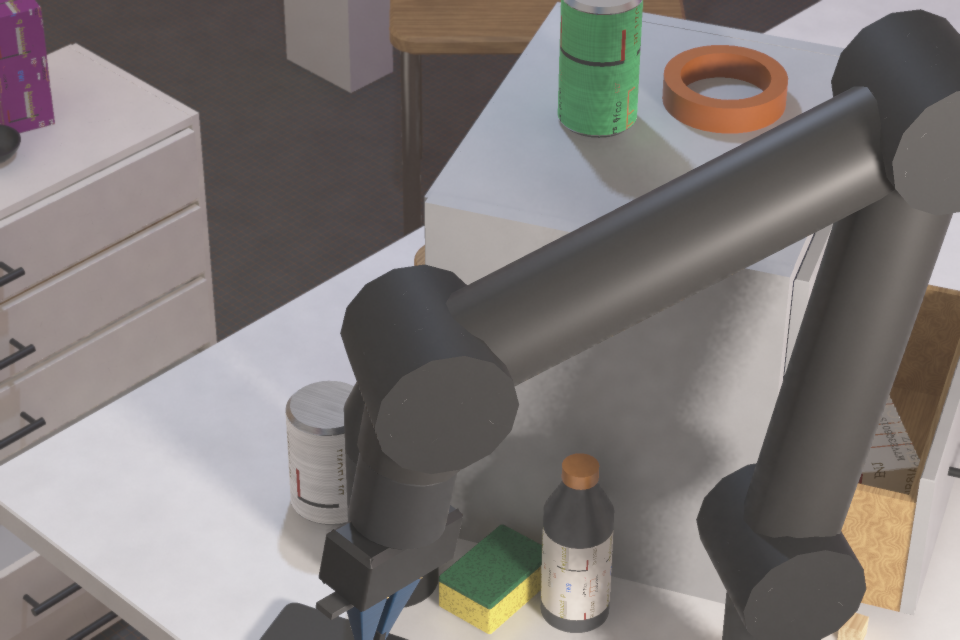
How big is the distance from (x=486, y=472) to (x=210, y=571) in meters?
0.254

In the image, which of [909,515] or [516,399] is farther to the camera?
[909,515]

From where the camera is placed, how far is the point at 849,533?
1914 mm

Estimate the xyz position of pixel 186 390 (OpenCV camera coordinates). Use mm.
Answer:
(-278, 67, 2202)

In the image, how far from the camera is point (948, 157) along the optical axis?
148.3cm

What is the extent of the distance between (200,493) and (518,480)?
30.4 centimetres

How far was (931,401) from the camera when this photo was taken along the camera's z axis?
216.5cm

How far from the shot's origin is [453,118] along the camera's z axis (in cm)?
408.9

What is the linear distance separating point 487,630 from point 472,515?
4.69 inches

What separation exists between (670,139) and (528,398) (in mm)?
243

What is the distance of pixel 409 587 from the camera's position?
65.12 inches

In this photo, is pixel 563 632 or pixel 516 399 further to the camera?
pixel 563 632

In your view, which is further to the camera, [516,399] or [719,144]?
[719,144]

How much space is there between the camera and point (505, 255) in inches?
72.42

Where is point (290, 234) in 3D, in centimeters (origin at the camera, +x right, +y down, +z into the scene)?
(-30.9, -14.0, 379.9)

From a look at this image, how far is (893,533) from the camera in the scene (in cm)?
189.8

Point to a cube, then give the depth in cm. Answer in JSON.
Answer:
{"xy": [854, 628], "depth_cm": 192.2}

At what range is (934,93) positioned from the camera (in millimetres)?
1461
